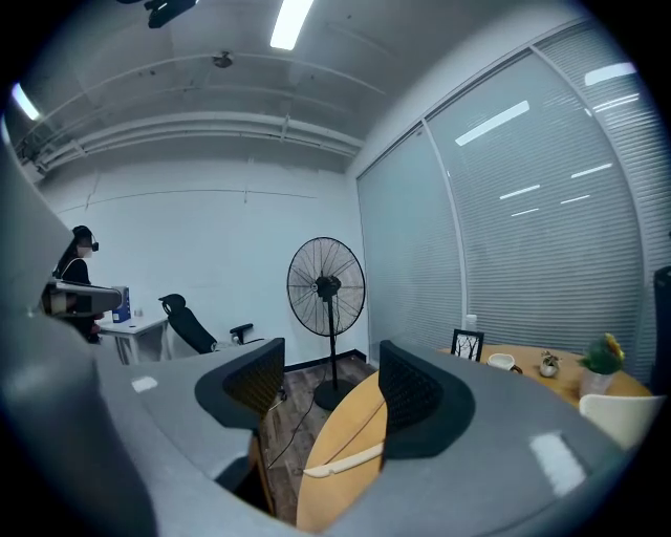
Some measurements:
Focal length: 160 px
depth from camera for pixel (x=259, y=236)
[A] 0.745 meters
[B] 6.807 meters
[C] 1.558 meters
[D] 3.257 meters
[C]

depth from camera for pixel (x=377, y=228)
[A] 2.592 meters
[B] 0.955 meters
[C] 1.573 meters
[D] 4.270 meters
[C]

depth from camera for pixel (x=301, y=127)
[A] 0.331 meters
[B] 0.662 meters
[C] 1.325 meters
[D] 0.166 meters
[C]

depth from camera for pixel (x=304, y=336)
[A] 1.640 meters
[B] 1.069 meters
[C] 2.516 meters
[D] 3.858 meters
[A]

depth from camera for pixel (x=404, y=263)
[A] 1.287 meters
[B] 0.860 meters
[A]

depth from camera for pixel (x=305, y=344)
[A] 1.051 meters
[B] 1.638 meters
[B]

